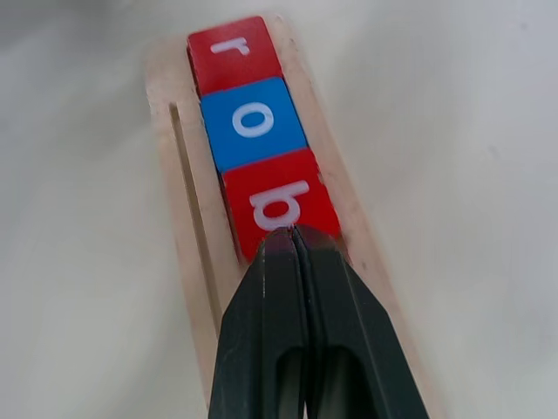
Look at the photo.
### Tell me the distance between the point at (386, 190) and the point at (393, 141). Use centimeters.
2.0 cm

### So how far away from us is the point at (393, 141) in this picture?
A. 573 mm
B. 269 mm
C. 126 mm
C. 126 mm

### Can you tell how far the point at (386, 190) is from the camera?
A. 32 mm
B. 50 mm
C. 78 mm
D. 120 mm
D. 120 mm

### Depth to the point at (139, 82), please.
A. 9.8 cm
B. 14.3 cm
B. 14.3 cm

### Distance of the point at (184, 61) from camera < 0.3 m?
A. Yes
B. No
A. Yes

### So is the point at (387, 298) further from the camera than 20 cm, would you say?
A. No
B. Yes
A. No

